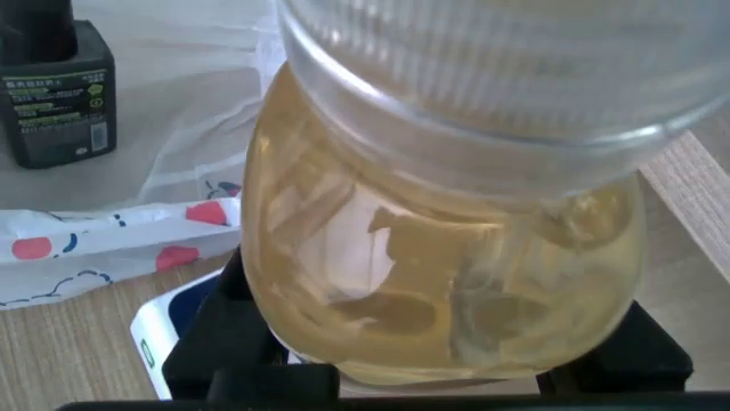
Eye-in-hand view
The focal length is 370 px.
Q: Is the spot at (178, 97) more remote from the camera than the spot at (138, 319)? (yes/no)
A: Yes
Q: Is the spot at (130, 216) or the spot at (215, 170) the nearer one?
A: The spot at (130, 216)
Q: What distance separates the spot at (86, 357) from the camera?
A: 9.1 inches
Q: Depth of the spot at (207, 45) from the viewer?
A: 12.3 inches
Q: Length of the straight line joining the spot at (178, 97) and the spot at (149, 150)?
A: 2.1 inches
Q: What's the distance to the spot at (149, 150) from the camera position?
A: 12.0 inches
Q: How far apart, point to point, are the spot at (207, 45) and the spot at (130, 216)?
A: 7.2 inches
